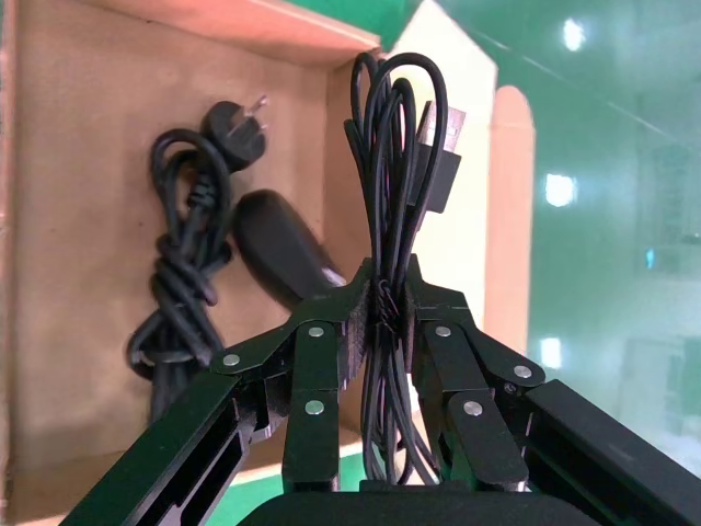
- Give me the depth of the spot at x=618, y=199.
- 559mm.
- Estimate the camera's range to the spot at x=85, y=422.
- 226mm.
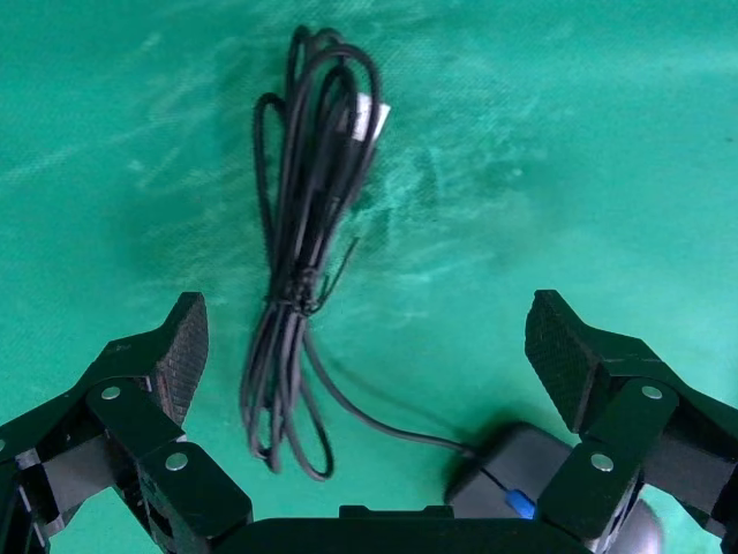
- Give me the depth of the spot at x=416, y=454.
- 188mm.
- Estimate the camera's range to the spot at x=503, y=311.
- 176mm.
